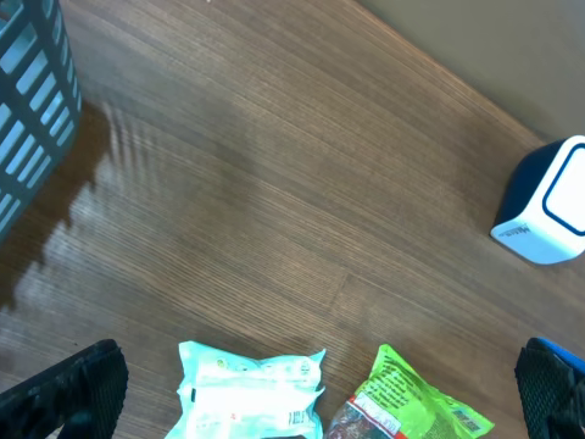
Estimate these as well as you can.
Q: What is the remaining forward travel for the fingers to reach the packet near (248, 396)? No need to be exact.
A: 0.15 m in the pointing direction.
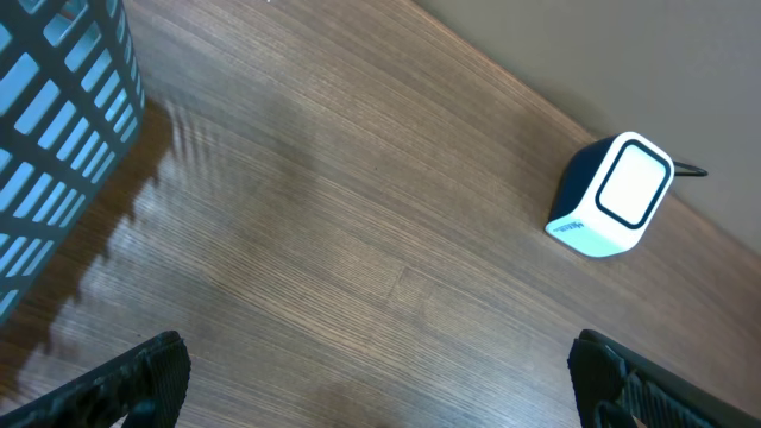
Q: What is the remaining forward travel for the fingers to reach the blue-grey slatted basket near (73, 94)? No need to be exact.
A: 0.14 m in the pointing direction.
